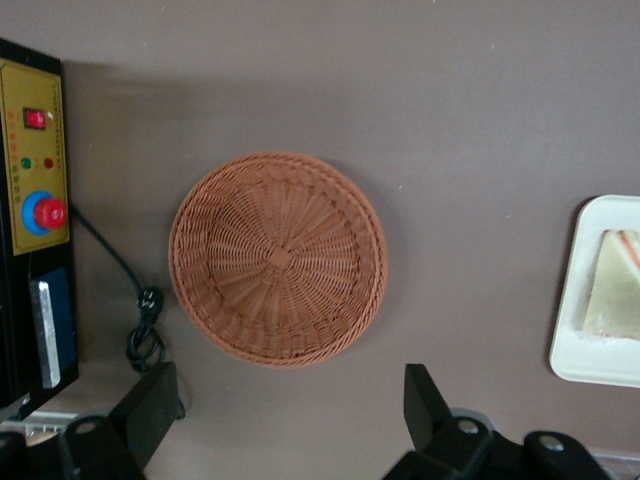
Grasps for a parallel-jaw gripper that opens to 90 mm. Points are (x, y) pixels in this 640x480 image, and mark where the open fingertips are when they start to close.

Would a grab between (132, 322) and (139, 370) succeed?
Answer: Yes

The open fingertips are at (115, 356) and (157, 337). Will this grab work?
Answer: No

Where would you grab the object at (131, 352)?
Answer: [[127, 324], [163, 327]]

